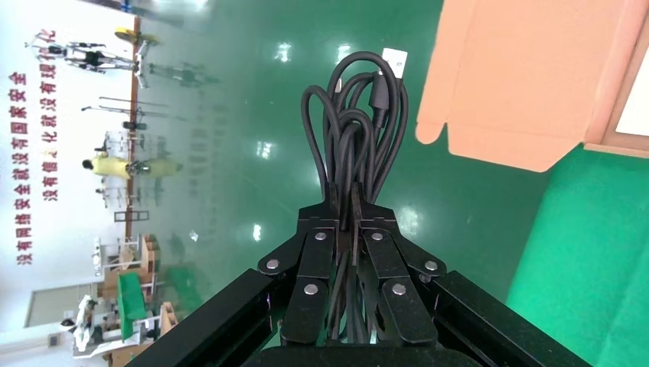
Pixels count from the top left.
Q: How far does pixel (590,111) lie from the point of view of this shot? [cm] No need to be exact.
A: about 37 centimetres
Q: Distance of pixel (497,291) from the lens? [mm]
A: about 506 millimetres
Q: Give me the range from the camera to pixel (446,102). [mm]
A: about 506 millimetres
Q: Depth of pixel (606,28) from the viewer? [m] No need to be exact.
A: about 0.36 metres
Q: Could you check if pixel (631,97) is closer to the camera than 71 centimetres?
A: yes
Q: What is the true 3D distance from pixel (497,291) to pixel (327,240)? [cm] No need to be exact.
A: about 48 centimetres
